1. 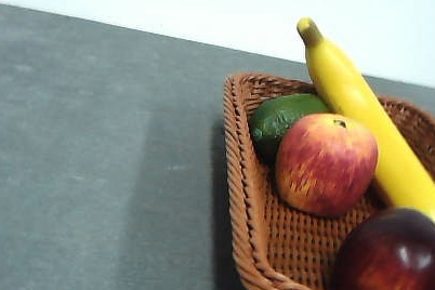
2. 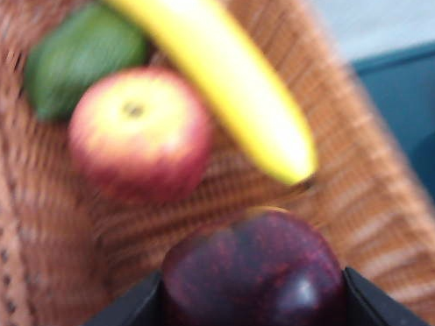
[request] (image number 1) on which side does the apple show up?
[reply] right
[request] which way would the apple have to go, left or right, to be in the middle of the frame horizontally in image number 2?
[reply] right
